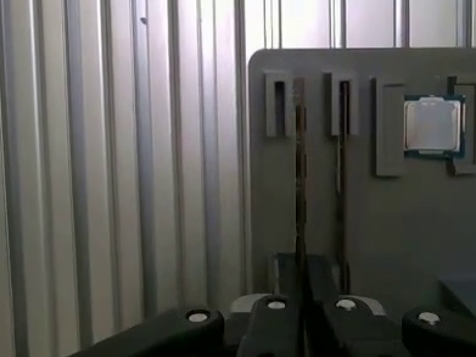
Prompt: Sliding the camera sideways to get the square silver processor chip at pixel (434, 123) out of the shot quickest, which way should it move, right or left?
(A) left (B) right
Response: (A)

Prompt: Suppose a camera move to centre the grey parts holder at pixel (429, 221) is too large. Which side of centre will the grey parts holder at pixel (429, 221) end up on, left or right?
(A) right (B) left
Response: (B)

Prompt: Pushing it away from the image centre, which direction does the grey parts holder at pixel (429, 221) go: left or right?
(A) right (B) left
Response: (A)

